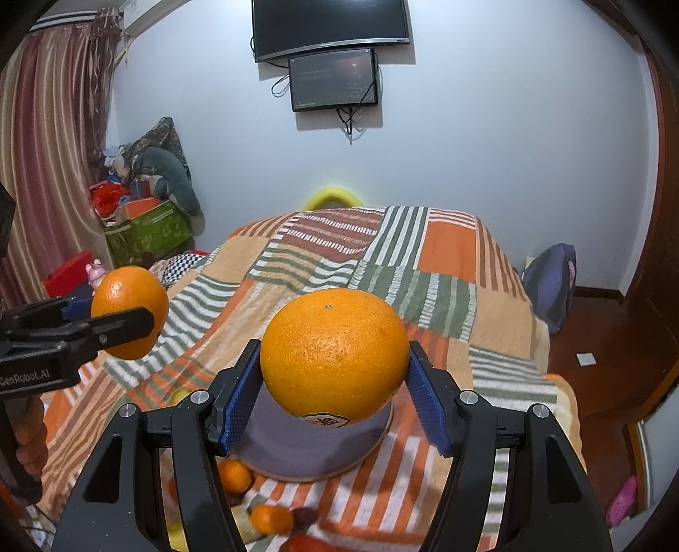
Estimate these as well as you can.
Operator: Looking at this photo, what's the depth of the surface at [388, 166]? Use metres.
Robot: The surface at [388, 166] sits about 1.140 metres away.
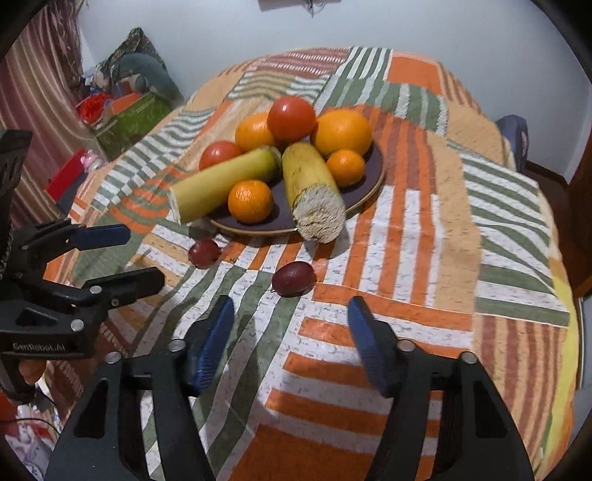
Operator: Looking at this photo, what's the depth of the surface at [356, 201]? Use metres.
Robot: The surface at [356, 201] sits about 0.165 metres away.
